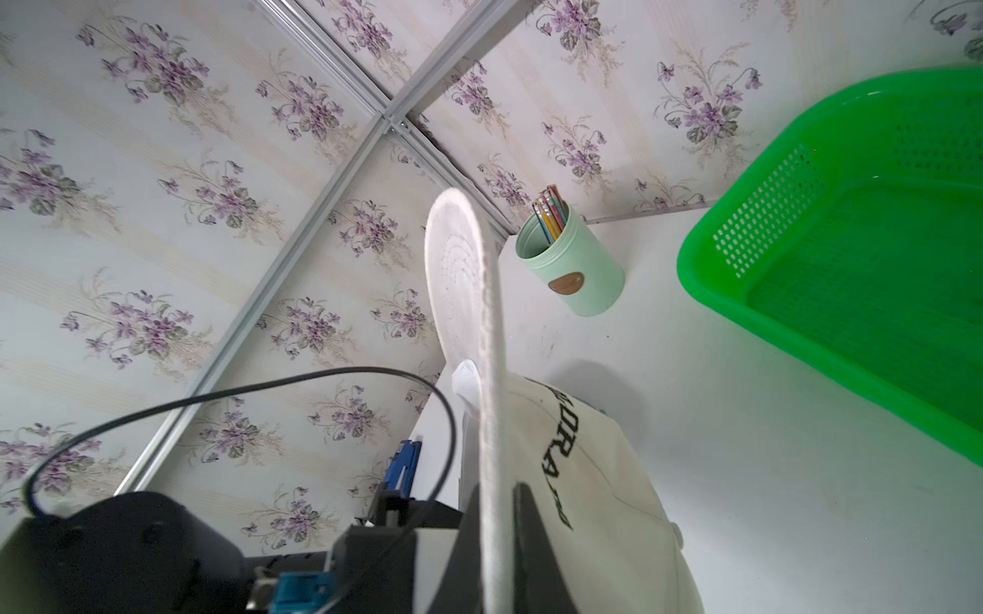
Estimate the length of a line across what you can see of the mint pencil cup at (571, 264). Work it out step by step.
Actual size ~ 18.2 cm
Edge pixels: (531, 216), (608, 308)
Apparent size = sqrt((608 - 531)**2 + (308 - 216)**2) = 120 px
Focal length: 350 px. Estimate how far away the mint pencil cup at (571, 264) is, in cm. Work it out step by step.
Depth = focal length * actual size / apparent size = 350 * 18.2 / 120 = 53.1 cm
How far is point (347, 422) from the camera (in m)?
0.75
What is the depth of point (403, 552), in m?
0.13
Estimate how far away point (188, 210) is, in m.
0.57
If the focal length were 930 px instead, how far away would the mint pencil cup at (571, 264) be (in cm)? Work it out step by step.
Depth = focal length * actual size / apparent size = 930 * 18.2 / 120 = 141.1 cm
